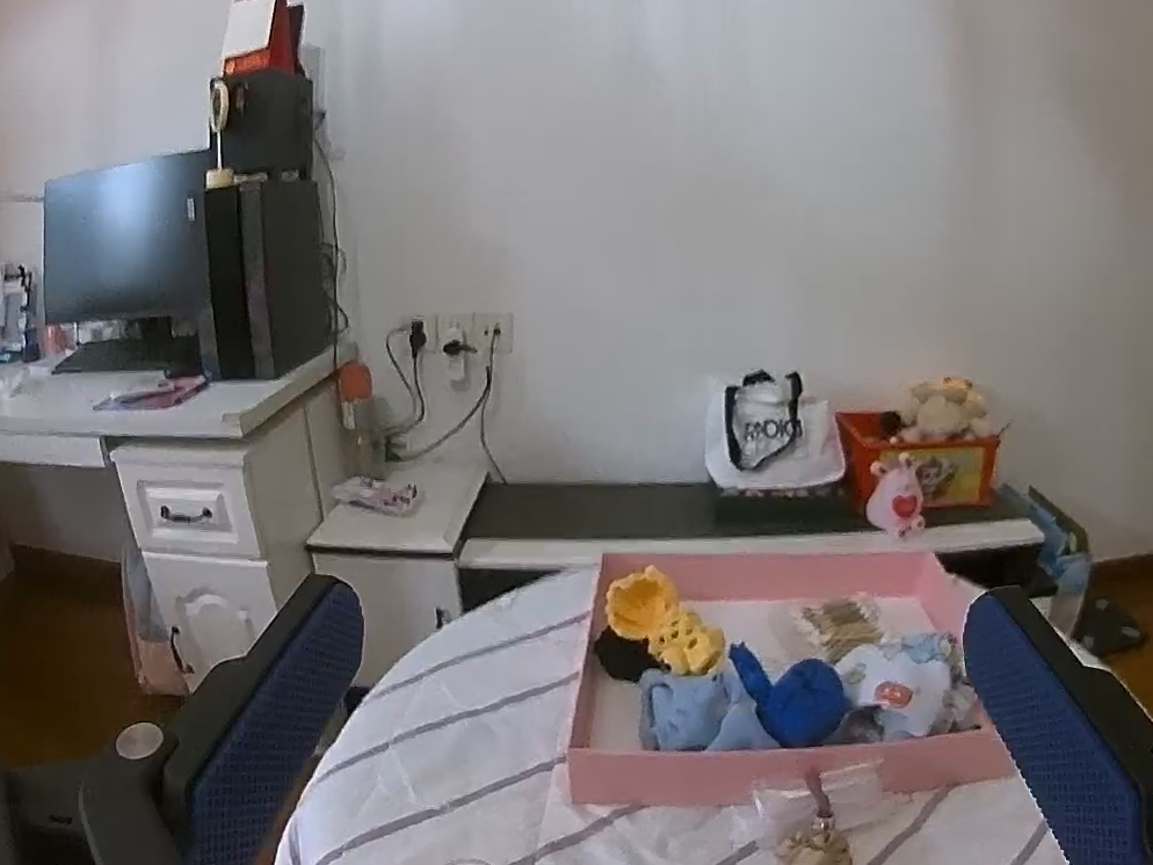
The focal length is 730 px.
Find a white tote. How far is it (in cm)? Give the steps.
Pixel: (769, 436)
Edges: (706, 431), (835, 431)
Size in the image = 835 - 706 = 129 px
Actual size ≈ 27.4 cm
Distance = focal length · actual size / size in the image = 730 · 27.4 / 129 = 155.1 cm
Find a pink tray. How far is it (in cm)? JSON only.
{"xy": [601, 776], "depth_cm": 36.3}
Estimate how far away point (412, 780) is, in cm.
39.3
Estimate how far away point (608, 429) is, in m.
1.629
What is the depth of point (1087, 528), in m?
1.754
